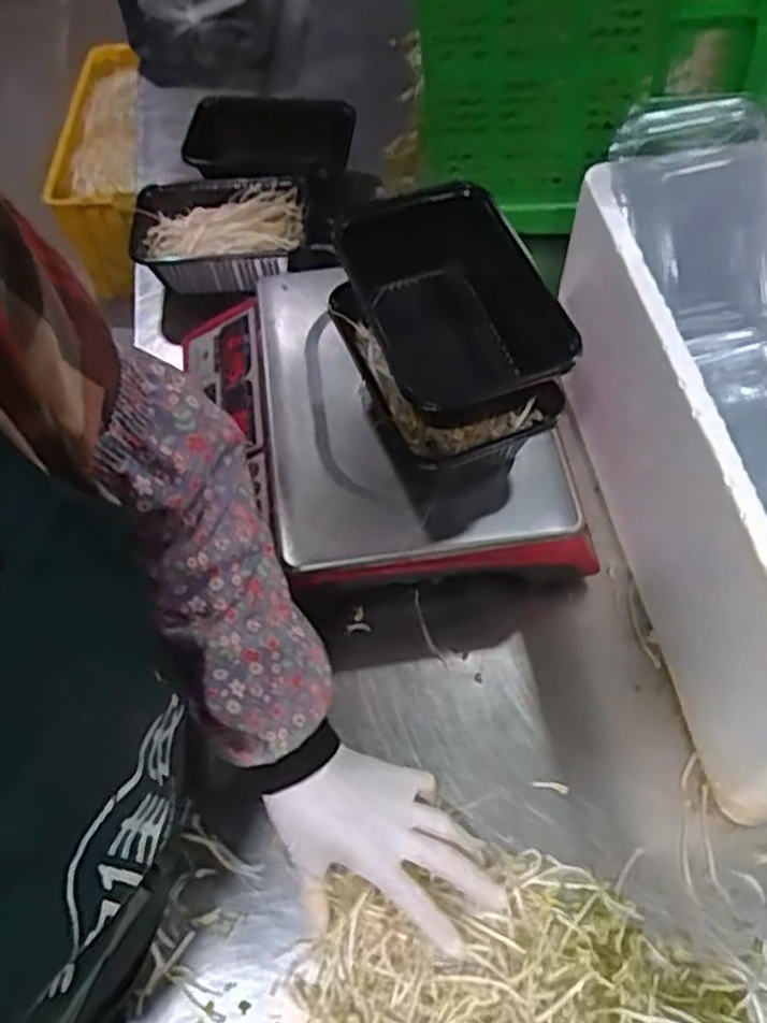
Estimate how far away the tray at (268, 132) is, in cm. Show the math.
Endpoints: (184, 137), (352, 136)
Actual span: about 18.7 cm
Span in pixels = sqrt((352 - 184)^2 + (137 - 136)^2) = 168 px
Focal length: about 800 px
Depth = focal length * actual span / span in pixels = 800 * 18.7 / 168 = 89.0 cm
